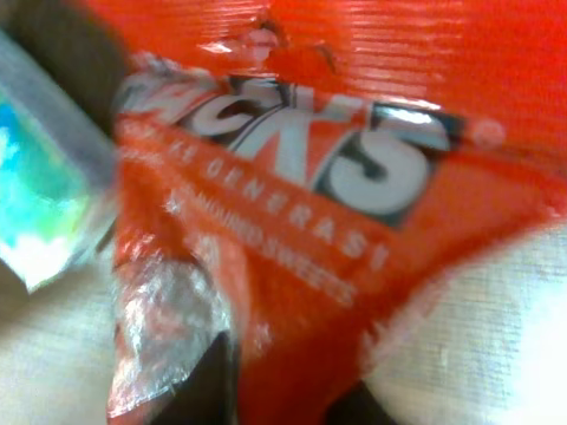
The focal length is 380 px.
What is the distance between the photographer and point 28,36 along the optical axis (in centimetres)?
12.6

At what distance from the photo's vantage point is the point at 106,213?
11.6 centimetres

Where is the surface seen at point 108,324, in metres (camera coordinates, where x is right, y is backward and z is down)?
(-0.076, -0.162, 0.048)

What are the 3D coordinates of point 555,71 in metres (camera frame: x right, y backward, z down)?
(0.060, -0.086, -0.031)

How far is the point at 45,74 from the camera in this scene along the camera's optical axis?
12.9 cm

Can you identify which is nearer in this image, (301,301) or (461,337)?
(301,301)

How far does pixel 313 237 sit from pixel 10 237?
10.3cm

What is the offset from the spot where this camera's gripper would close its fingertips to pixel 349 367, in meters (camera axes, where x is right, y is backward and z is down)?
(0.015, 0.024, -0.006)

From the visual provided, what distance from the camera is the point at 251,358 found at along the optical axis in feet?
0.235

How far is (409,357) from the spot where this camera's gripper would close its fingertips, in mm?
51

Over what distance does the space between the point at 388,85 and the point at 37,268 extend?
0.405ft

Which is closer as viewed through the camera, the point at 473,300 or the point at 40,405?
the point at 473,300

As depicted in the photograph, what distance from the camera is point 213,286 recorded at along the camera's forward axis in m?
0.085

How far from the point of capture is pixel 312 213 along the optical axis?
81 millimetres

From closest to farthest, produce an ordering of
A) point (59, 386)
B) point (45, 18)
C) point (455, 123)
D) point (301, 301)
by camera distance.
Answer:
point (301, 301), point (455, 123), point (45, 18), point (59, 386)

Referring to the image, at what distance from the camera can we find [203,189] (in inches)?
3.48

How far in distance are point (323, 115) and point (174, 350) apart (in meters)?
0.069

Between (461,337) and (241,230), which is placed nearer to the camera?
(241,230)

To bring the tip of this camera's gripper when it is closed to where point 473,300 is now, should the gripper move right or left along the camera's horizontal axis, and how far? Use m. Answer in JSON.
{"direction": "right", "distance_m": 0.056}

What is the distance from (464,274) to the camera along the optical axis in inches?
4.23

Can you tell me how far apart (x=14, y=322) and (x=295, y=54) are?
0.187 metres

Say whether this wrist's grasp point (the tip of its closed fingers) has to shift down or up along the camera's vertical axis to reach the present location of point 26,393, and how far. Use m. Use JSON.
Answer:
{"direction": "down", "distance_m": 0.065}

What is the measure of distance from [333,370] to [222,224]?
37mm

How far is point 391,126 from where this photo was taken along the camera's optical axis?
0.098m

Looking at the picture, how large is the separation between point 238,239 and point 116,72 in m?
0.078

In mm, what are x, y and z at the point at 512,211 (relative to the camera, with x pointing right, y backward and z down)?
(56, -95, 0)

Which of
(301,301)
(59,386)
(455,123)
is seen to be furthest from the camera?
(59,386)
